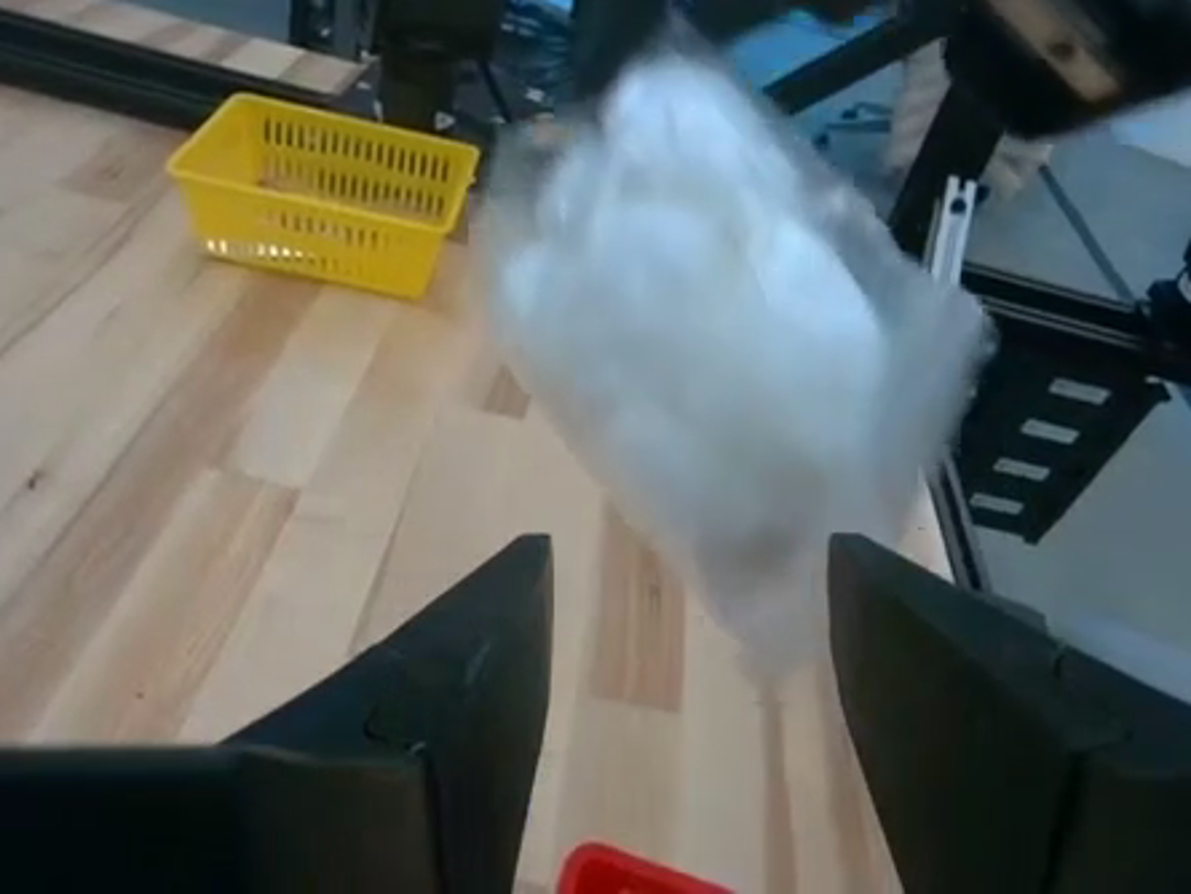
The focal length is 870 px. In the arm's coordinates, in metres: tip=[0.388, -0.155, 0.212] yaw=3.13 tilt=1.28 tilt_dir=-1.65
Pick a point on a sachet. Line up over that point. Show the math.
Sachet: at (699, 333)
Where the gripper would land: below the image
Error right in the image ≈ -0.003 m
Error up in the image ≈ 0.030 m
Image right, in the arm's axes = (cos(yaw), sin(yaw)) = (cos(3.13), sin(3.13)) = (-1.000, 0.012)
Image up, in the arm's axes = (-sin(yaw), cos(yaw)) = (-0.012, -1.000)
Move = error right * image right + error up * image up = -0.003 * (-1.000, 0.012) + 0.030 * (-0.012, -1.000) = (0.003, -0.030) m
Goal = tip + move = (0.388, -0.155) + (0.003, -0.030) = (0.391, -0.185) m
Length of the move = sqrt(0.003^2 + (-0.030)^2) = 0.030 m
Lined up to begin with (within 0.02 m)? 0.030 >= 0.02, so no
